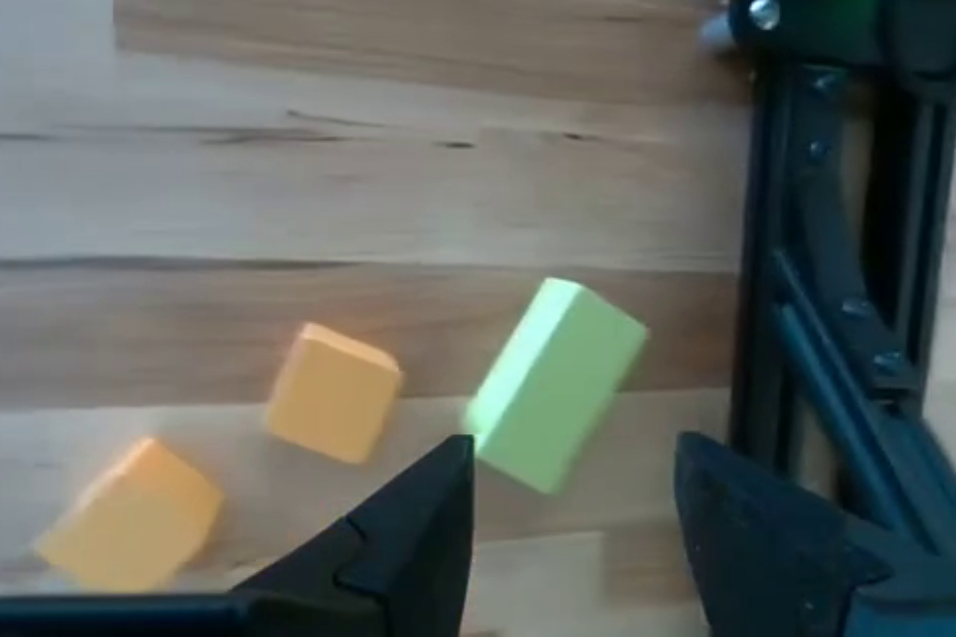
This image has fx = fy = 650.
1. If the arm carries something sideways from the light green block seen at (570, 354) to the orange block seen at (340, 380), which direction does it move across the picture, left or right?
left
2. Sweeping across the picture rightward, which of the light green block seen at (570, 354) or the orange block seen at (340, 380) gets touched first?
the orange block
